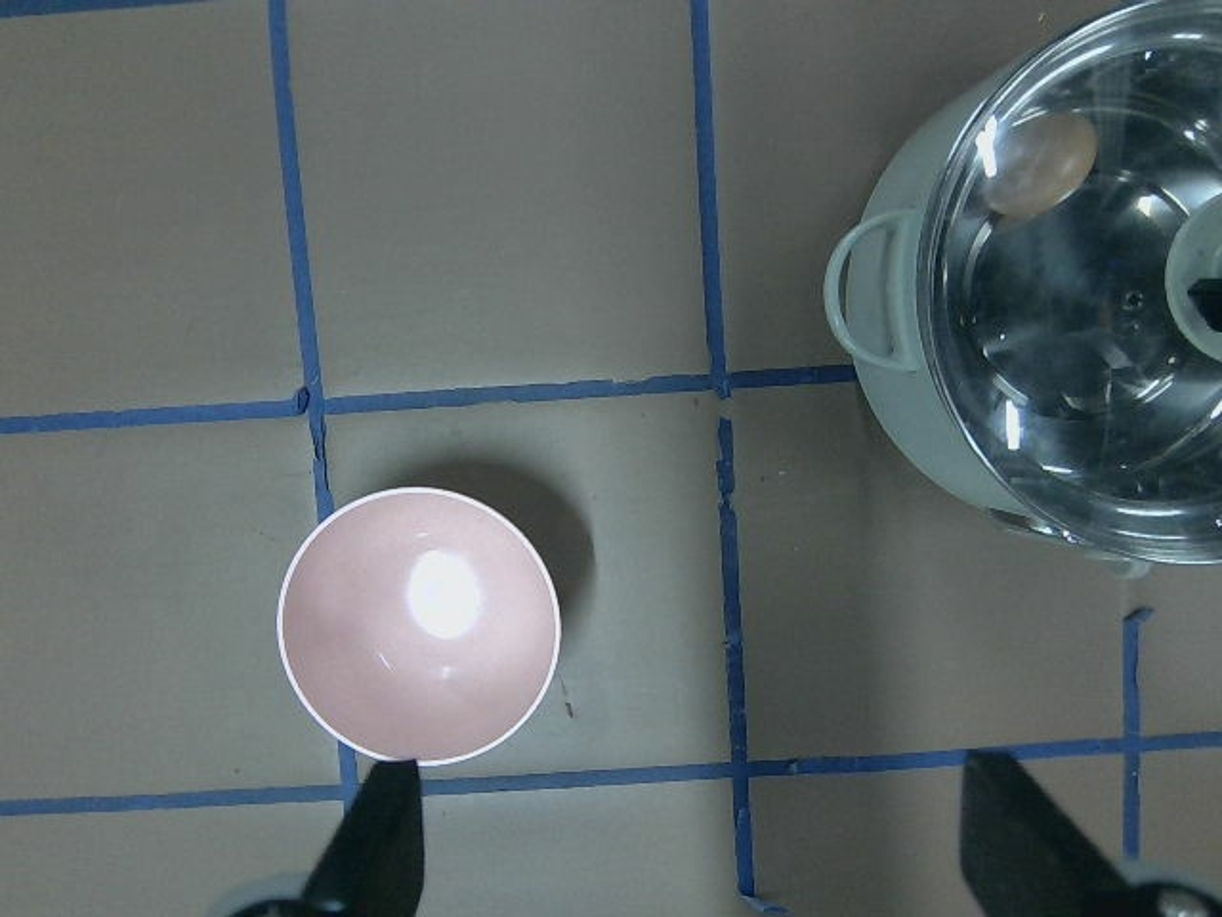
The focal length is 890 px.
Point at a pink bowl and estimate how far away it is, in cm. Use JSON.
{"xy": [417, 625], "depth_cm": 53.0}
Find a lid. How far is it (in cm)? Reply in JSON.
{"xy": [1072, 281], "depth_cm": 47.2}
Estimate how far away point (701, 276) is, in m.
0.514
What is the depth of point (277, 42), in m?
0.503
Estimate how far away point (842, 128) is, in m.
0.505
